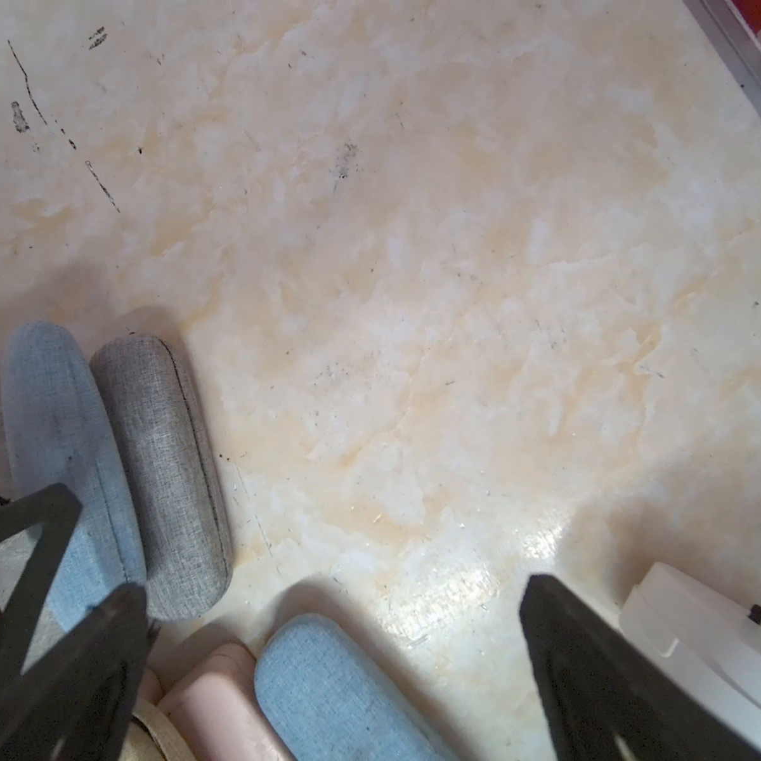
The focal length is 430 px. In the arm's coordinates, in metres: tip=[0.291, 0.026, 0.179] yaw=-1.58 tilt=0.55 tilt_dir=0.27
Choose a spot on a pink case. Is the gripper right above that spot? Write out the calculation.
Pink case: pixel (212, 709)
Spot straight below the gripper: (381, 481)
Error right in the image ≈ -0.097 m
Error up in the image ≈ -0.121 m
Image right, in the arm's axes = (cos(yaw), sin(yaw)) = (cos(-1.58), sin(-1.58)) = (-0.009, -1.000)
Image up, in the arm's axes = (-sin(yaw), cos(yaw)) = (1.000, -0.009)
Move = error right * image right + error up * image up = -0.097 * (-0.009, -1.000) + (-0.121) * (1.000, -0.009) = (-0.120, 0.098) m
Target = tip + move = (0.291, 0.026) + (-0.120, 0.098) = (0.171, 0.124) m
Length of the move = sqrt((-0.120)^2 + 0.098^2) = 0.155 m
Lined up (within 0.02 m)? 0.155 >= 0.02, so no
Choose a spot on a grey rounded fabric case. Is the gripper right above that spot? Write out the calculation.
Grey rounded fabric case: pixel (140, 373)
Spot straight below the gripper: (381, 481)
Error right in the image ≈ -0.139 m
Error up in the image ≈ 0.061 m
Image right, in the arm's axes = (cos(yaw), sin(yaw)) = (cos(-1.58), sin(-1.58)) = (-0.009, -1.000)
Image up, in the arm's axes = (-sin(yaw), cos(yaw)) = (1.000, -0.009)
Move = error right * image right + error up * image up = -0.139 * (-0.009, -1.000) + 0.061 * (1.000, -0.009) = (0.062, 0.138) m
Target = tip + move = (0.291, 0.026) + (0.062, 0.138) = (0.353, 0.164) m
Length of the move = sqrt(0.062^2 + 0.138^2) = 0.151 m
Lined up (within 0.02 m)? 0.151 >= 0.02, so no
